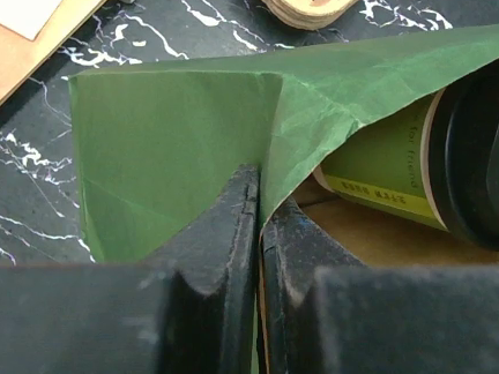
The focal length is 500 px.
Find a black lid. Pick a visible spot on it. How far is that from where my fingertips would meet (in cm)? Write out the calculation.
Where the fingertips would meet: pixel (258, 176), depth ≈ 14.9 cm
Black lid: pixel (497, 147), depth ≈ 20.4 cm
Forward = object depth − fingertip depth = 20.4 − 14.9 = 5.5 cm
Right of the fingertips ≈ 9.7 cm
Down from the fingertips ≈ -0.5 cm
Total distance = √(forward² + right² + down²) = √(5.5² + 9.7² + (-0.5)²) = 11.2 cm
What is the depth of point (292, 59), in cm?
14.8
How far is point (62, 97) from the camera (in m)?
0.43
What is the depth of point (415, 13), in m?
0.50
